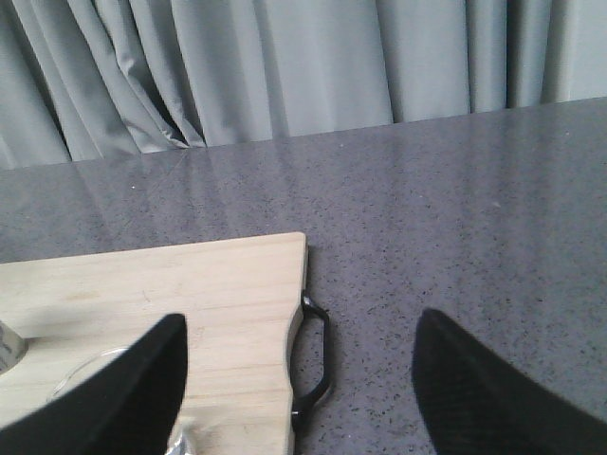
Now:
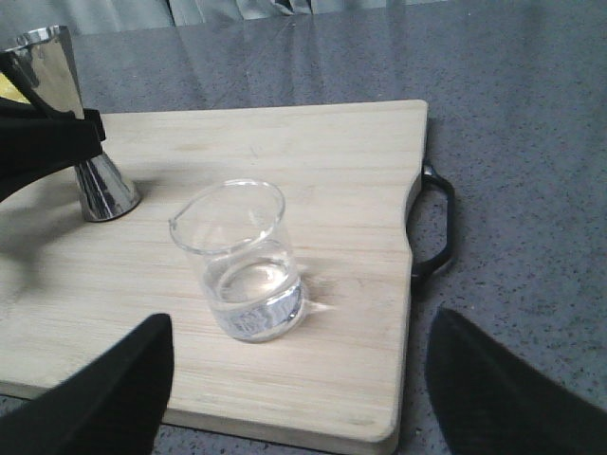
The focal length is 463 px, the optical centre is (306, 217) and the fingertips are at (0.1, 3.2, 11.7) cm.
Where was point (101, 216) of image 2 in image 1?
out of view
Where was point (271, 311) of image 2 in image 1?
out of view
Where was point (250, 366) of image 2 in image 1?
out of view
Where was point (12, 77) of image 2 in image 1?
out of view
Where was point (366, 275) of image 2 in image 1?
[250, 419]
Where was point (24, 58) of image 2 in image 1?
out of view
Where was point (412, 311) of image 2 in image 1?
[295, 449]
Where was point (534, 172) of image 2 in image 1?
[396, 292]
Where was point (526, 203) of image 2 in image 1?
[391, 323]
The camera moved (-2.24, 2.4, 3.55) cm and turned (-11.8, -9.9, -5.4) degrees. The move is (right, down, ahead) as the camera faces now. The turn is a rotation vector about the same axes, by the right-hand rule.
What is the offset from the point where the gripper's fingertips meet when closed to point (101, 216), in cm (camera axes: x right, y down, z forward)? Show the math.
Match in image 1: out of view, so can't triangulate
Depth: about 31.1 cm
Right of the camera = (x - centre x) * depth / focal length = (101 - 306) * 31.1 / 463 = -13.8 cm
Down from the camera = (y - centre y) * depth / focal length = (216 - 217) * 31.1 / 463 = -0.1 cm
Offset = (right, down, depth) - fingertips = (-13.8, -0.1, 31.1) - (0.1, 3.2, 11.7) = (-13.9, -3.3, 19.4) cm
Between the fingers? no
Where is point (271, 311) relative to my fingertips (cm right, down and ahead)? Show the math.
Match in image 1: out of view, so can't triangulate
Depth: about 20.2 cm
Right of the camera = (x - centre x) * depth / focal length = (271 - 306) * 20.2 / 463 = -1.5 cm
Down from the camera = (y - centre y) * depth / focal length = (311 - 217) * 20.2 / 463 = 4.1 cm
Offset = (right, down, depth) - fingertips = (-1.5, 4.1, 20.2) - (0.1, 3.2, 11.7) = (-1.6, 0.9, 8.5) cm
Between the fingers? no
